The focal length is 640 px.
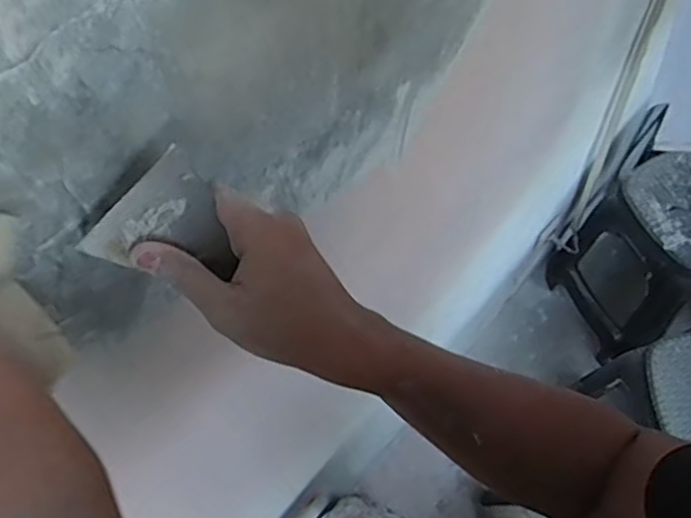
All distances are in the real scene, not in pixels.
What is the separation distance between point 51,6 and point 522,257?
4.380 ft

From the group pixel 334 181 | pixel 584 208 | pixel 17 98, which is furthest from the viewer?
pixel 584 208

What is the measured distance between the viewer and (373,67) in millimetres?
481

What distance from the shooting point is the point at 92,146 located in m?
0.325

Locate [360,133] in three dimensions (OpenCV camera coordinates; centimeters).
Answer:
(1.2, -10.3, 52.4)

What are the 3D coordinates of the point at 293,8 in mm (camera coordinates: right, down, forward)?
(-30, -144, 370)

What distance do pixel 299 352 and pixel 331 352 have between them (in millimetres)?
18

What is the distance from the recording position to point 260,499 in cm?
113.9

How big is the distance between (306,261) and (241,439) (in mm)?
848

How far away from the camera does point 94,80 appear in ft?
0.994

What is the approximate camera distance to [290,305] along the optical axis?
0.358 metres

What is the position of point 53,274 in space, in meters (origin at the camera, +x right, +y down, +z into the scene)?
(-0.156, 0.009, 0.354)

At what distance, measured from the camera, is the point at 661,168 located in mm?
1368

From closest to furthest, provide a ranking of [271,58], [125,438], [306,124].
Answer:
[271,58] < [306,124] < [125,438]

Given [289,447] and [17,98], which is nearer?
[17,98]

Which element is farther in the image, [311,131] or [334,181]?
[334,181]

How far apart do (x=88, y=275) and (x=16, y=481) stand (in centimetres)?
13.0

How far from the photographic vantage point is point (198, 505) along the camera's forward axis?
111.1cm

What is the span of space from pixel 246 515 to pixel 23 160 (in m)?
0.968

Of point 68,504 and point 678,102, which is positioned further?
point 678,102

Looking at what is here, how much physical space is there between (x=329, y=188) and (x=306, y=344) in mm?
205

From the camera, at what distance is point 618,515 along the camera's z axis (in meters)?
0.418

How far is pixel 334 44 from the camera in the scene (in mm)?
428
